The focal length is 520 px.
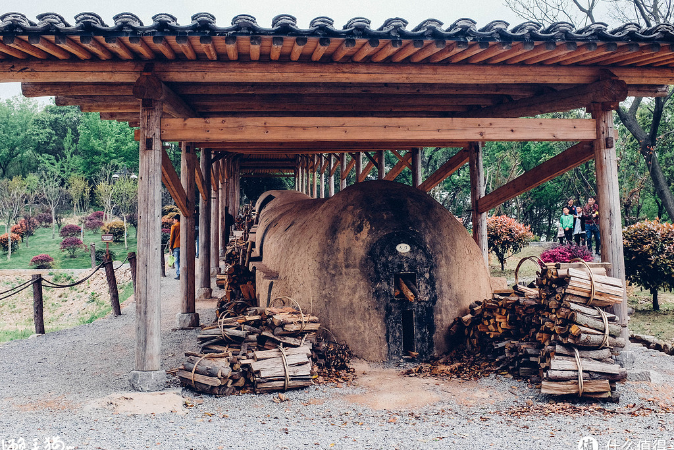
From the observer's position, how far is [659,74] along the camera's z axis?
5.97 m

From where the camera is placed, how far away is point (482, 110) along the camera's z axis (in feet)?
27.0

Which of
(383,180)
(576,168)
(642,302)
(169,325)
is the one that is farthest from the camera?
(576,168)

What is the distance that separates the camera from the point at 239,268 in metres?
9.93

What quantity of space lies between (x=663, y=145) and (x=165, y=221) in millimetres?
22310

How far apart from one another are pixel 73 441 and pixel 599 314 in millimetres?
5007

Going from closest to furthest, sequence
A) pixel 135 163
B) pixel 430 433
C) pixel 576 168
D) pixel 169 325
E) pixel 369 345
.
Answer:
pixel 430 433 < pixel 369 345 < pixel 169 325 < pixel 576 168 < pixel 135 163

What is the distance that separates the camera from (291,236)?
7582mm

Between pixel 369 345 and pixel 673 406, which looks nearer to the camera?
pixel 673 406

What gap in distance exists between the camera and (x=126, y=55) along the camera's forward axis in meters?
5.22

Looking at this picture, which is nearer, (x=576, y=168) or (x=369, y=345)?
(x=369, y=345)

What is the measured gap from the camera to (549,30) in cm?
500

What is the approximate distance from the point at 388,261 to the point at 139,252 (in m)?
2.86

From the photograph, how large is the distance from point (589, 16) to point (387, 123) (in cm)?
1763

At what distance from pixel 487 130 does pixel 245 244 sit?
620 cm

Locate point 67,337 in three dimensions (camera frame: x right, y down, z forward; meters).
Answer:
(-4.62, 1.93, 8.84)

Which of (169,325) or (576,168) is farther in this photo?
(576,168)

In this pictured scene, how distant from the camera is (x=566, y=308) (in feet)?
17.2

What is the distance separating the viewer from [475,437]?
13.8 ft

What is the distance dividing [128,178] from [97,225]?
17.4 ft

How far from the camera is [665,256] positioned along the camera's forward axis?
32.2 feet

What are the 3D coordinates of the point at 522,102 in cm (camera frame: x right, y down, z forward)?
(263, -174, 736)

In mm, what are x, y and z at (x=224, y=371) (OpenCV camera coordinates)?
(-1154, 1509, 5308)
